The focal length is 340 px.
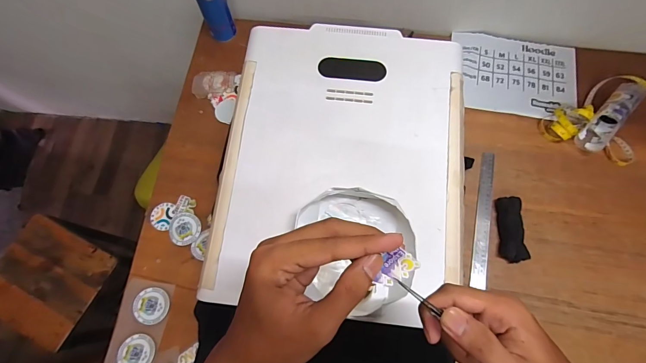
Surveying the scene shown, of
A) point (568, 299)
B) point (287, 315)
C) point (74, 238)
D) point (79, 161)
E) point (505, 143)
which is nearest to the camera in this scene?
point (287, 315)

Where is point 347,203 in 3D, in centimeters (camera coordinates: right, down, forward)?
(4.0, 3.5, 54.3)

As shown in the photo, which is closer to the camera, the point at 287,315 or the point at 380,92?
the point at 287,315

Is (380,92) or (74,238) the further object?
(74,238)

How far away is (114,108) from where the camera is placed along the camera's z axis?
5.833 ft

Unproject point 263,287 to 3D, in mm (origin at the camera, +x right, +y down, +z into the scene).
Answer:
(-39, 69, 221)

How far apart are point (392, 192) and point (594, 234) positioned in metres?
0.469

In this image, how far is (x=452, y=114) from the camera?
59.1 centimetres

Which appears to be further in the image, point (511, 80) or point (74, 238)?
point (74, 238)

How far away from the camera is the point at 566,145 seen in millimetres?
744

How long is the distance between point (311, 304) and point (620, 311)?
0.734 metres

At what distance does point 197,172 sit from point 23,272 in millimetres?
658

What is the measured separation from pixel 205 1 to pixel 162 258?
572 millimetres

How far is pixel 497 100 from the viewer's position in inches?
31.38

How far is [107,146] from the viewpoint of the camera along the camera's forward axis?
5.571ft

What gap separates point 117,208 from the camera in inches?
62.99

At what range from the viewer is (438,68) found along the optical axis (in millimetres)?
613

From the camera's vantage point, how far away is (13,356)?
4.417ft

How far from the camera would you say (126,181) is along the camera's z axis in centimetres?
163.3

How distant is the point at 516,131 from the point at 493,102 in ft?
0.286

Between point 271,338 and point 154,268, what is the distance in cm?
55.8

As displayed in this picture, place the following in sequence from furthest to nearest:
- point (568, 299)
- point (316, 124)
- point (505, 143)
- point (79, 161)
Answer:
1. point (79, 161)
2. point (505, 143)
3. point (568, 299)
4. point (316, 124)

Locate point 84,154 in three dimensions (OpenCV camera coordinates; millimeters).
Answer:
(-1197, -138, 1704)
